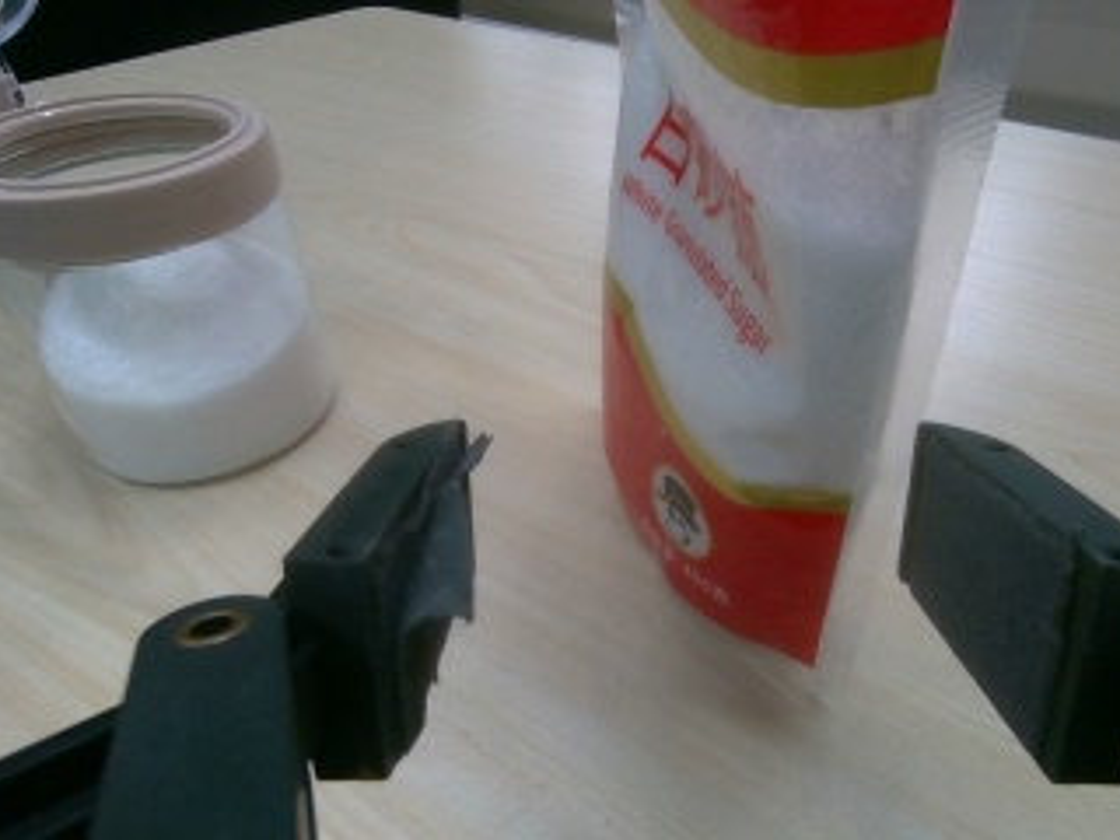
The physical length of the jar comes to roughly 11.1 centimetres.
